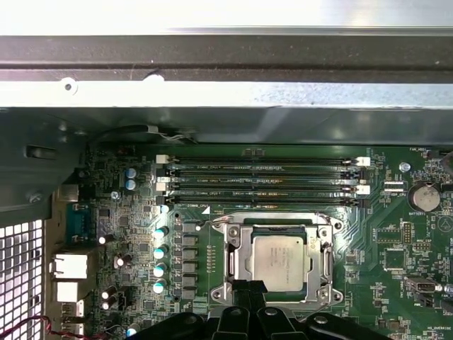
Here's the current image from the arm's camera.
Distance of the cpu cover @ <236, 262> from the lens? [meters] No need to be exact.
approximately 0.21 meters
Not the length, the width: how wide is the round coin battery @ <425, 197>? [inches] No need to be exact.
approximately 1 inch
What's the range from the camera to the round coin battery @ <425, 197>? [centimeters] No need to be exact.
approximately 21 centimeters
